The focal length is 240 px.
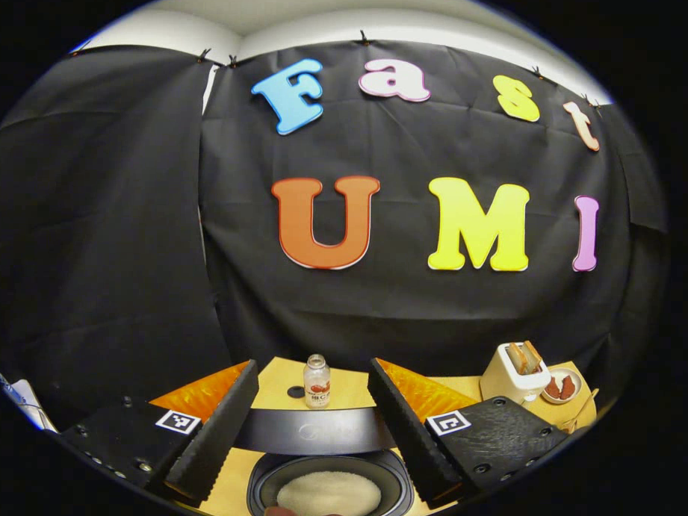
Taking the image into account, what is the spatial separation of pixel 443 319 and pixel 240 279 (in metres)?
0.638

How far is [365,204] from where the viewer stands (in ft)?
2.083

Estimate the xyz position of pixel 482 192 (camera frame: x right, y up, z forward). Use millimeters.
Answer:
(401, 212, 581)

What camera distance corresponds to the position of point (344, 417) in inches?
4.32

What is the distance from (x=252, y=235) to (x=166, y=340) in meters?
0.478

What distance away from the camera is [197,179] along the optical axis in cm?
61.6

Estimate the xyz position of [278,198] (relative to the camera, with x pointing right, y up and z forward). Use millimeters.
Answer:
(-187, 197, 651)

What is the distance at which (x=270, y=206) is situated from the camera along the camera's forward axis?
66.4 cm

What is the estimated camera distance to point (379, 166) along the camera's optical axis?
613 millimetres

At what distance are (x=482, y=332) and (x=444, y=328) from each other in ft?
0.473

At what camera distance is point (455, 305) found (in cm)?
63.3

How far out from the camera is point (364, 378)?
0.577 metres

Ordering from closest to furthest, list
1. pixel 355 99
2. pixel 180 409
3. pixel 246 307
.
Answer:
pixel 180 409
pixel 355 99
pixel 246 307

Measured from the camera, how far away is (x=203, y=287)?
671 millimetres

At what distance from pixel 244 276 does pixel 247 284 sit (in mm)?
29

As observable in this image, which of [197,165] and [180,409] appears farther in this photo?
[197,165]

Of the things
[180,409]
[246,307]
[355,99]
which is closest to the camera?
[180,409]

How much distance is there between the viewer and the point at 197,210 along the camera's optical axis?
63.2 cm

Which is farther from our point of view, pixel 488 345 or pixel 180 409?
pixel 488 345

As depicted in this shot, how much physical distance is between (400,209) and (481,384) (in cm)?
60.2

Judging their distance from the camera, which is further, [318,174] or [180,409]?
[318,174]

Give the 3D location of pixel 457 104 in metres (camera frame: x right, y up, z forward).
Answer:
(0.362, 0.528, 0.520)

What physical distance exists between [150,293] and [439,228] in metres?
0.850
